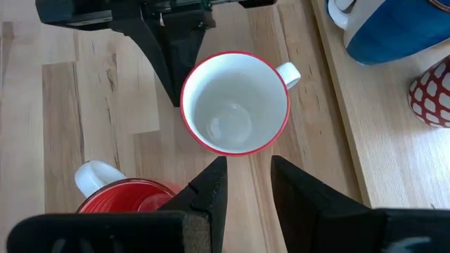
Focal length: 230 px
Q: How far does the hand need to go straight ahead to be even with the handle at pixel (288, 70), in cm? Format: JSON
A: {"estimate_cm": 10.4}
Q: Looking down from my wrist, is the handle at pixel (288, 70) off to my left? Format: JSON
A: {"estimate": false}
